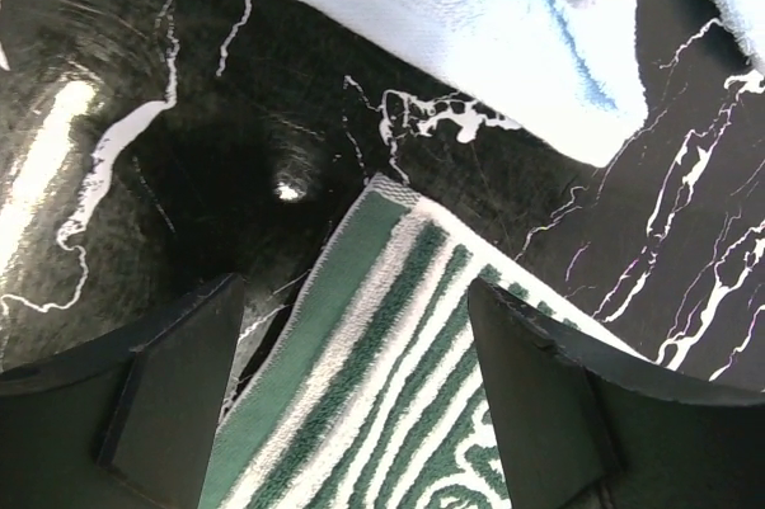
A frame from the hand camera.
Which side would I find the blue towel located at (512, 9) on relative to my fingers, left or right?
right
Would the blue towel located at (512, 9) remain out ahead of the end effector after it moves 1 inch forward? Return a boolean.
true
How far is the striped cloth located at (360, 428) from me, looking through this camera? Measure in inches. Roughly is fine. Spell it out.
seven inches
